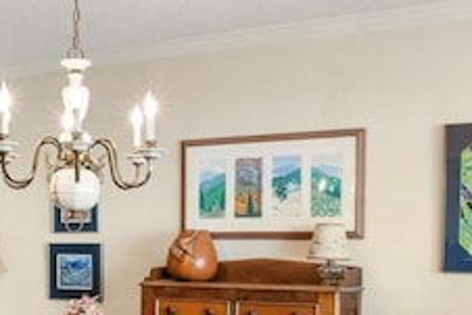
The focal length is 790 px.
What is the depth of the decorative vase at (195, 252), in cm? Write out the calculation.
Endpoints: (166, 262), (219, 262)
Real size ~ 26.3 cm
Size in the image = 219 - 166 = 53 px
Depth = focal length * real size / size in the image = 790 * 26.3 / 53 = 392.0 cm
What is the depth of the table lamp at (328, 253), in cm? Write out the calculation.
Endpoints: (336, 222), (323, 282)
Real size ~ 27.6 cm
Size in the image = sqrt((336 - 323)**2 + (282 - 222)**2) = 61 px
Depth = focal length * real size / size in the image = 790 * 27.6 / 61 = 357.4 cm
